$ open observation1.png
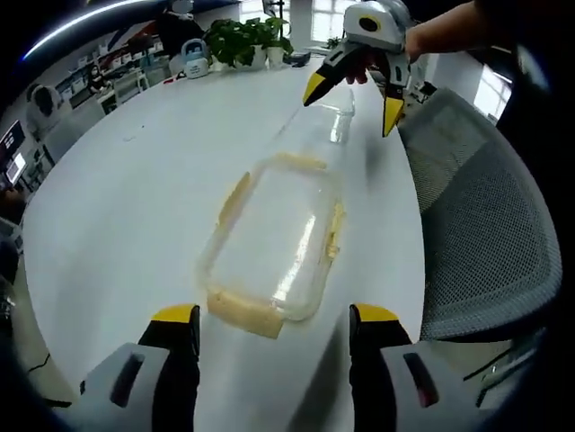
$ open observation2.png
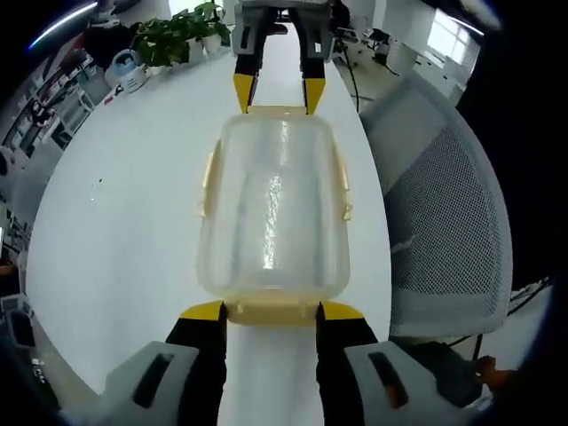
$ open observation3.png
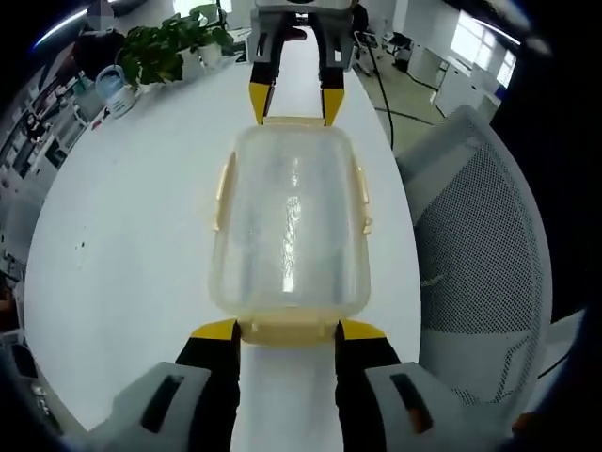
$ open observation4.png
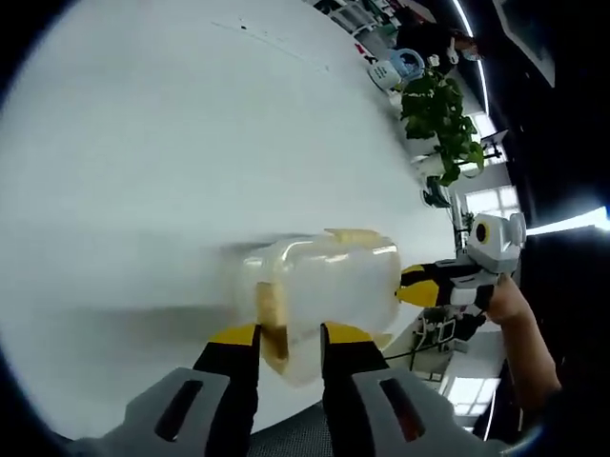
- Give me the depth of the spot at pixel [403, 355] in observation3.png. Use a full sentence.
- The depth at the spot at pixel [403, 355] in observation3.png is 17.8 centimeters.
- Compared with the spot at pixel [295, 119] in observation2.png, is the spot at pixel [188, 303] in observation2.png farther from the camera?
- yep
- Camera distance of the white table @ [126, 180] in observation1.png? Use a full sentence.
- By my estimate, the white table @ [126, 180] in observation1.png is 24.1 centimeters from the camera.
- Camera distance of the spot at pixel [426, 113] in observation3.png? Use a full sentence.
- The camera's distance to the spot at pixel [426, 113] in observation3.png comes out to 167.8 centimeters.
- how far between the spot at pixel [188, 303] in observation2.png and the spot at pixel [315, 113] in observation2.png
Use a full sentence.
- The vector from the spot at pixel [188, 303] in observation2.png to the spot at pixel [315, 113] in observation2.png has a length of 40.7 centimeters.
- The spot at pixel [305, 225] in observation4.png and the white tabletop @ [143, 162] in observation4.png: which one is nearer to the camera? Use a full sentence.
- Comparing the spot at pixel [305, 225] in observation4.png with the white tabletop @ [143, 162] in observation4.png, the nearer to the camera is the white tabletop @ [143, 162] in observation4.png.
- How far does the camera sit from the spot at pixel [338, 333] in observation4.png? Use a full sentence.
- The spot at pixel [338, 333] in observation4.png sits 9.5 centimeters from the camera.
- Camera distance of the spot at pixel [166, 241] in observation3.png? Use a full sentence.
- By my estimate, the spot at pixel [166, 241] in observation3.png is 24.0 centimeters from the camera.
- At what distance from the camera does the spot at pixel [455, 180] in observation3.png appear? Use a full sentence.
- The depth at the spot at pixel [455, 180] in observation3.png is 21.2 centimeters.
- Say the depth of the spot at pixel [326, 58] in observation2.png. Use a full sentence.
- The depth at the spot at pixel [326, 58] in observation2.png is 13.4 centimeters.
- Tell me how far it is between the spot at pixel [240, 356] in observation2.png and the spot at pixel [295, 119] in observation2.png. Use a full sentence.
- The straight-line distance between the spot at pixel [240, 356] in observation2.png and the spot at pixel [295, 119] in observation2.png is 28.2 centimeters.
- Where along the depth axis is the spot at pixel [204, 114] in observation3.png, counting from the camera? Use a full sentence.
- The spot at pixel [204, 114] in observation3.png sits 36.3 centimeters from the camera.
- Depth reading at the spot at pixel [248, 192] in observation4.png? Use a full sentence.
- The distance from the camera to the spot at pixel [248, 192] in observation4.png is 19.3 centimeters.
